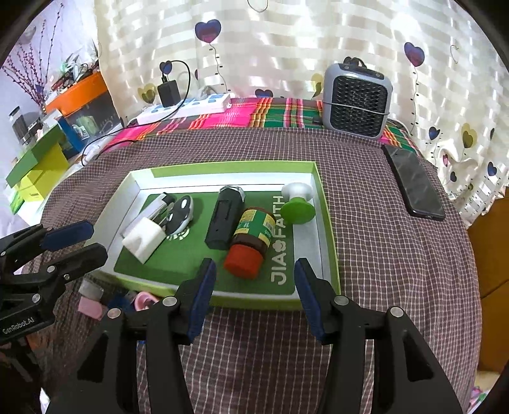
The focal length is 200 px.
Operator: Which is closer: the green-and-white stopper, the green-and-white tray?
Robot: The green-and-white stopper
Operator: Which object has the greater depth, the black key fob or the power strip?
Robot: The power strip
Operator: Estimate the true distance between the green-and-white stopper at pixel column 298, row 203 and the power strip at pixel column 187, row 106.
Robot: 38.7 cm
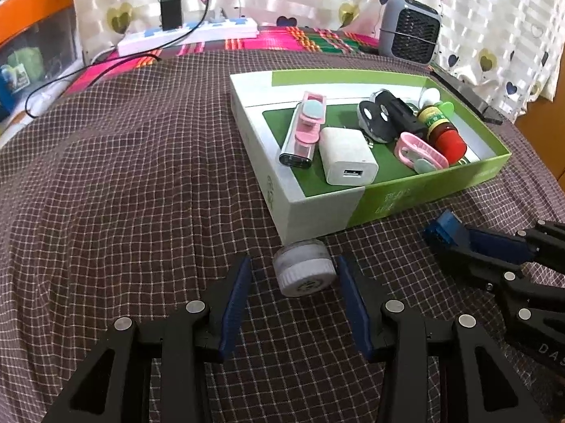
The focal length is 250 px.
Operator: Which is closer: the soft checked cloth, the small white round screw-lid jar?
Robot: The small white round screw-lid jar
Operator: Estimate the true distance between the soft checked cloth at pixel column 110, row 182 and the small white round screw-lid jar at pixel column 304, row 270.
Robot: 14.7 cm
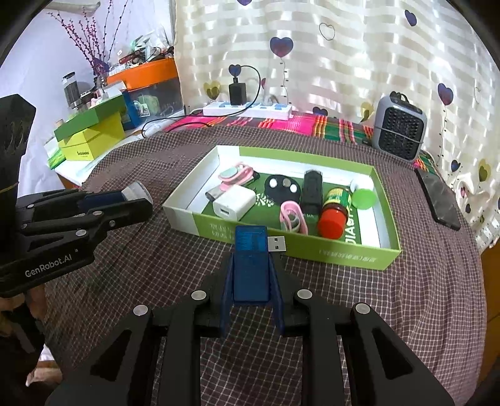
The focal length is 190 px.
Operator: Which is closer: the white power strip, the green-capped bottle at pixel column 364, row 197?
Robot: The green-capped bottle
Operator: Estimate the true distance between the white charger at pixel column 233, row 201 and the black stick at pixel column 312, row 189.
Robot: 9.3 cm
